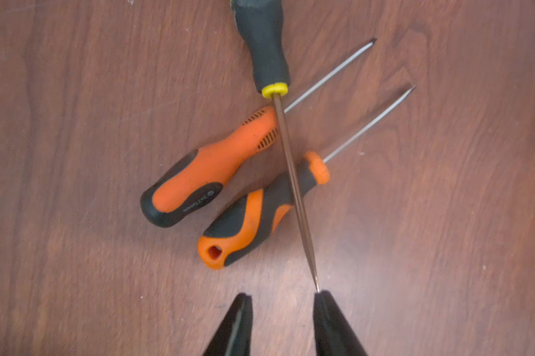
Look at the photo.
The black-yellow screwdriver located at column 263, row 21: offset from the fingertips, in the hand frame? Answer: Seen from the gripper's frame, the fingertips reach the black-yellow screwdriver located at column 263, row 21 by moving 0.4 inches to the left, 3.7 inches up and 2.6 inches forward.
